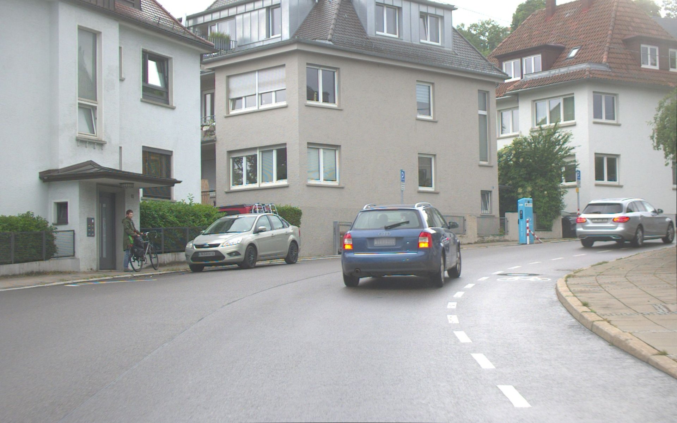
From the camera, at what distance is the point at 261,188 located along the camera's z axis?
155ft

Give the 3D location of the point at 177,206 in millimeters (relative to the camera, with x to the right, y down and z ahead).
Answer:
(-4808, -11, 36476)

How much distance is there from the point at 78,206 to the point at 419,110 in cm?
1836

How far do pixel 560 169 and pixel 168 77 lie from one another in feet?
73.0

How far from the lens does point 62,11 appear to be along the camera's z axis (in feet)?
108

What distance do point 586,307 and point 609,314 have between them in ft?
3.74

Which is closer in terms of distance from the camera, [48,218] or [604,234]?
[48,218]

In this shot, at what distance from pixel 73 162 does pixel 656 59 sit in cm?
3873

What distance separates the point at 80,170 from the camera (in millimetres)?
32962

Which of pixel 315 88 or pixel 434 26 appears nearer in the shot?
pixel 315 88

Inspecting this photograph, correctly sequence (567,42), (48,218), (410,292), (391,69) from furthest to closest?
(567,42), (391,69), (48,218), (410,292)

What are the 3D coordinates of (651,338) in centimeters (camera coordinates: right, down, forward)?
(318, 131, 1219)

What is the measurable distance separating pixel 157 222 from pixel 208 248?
15.9 feet

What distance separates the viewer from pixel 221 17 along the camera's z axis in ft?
172

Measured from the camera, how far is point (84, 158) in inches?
1310

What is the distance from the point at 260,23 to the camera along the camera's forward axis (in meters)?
51.0

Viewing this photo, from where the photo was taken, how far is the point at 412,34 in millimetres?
50458

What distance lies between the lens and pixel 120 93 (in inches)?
1375

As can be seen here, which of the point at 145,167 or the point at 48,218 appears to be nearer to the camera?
the point at 48,218

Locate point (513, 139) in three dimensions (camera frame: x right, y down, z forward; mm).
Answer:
(9439, -3602, 64278)

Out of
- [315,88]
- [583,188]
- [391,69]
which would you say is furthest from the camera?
[583,188]

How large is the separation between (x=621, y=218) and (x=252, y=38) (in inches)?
842

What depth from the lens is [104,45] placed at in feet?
114
